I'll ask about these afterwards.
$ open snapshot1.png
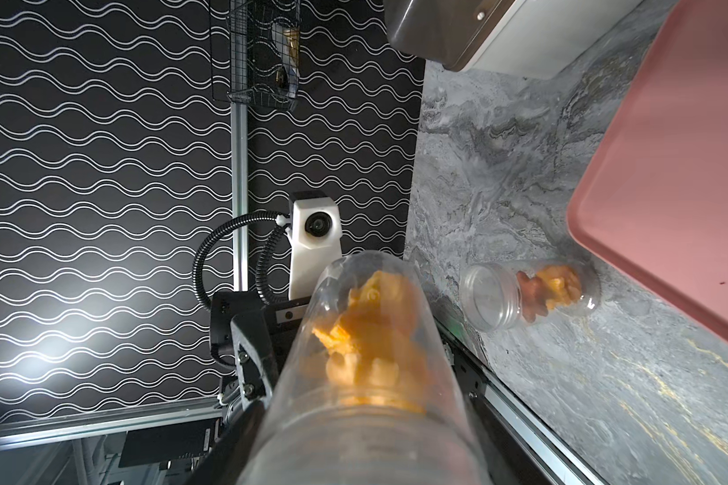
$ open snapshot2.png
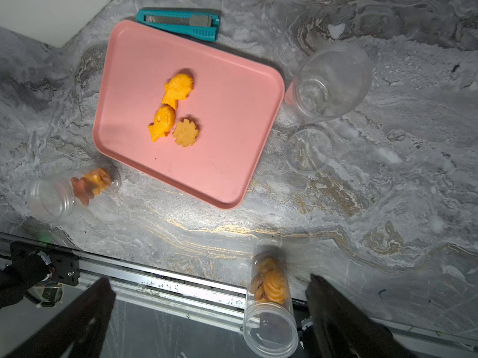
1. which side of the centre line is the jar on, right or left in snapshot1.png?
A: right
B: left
A
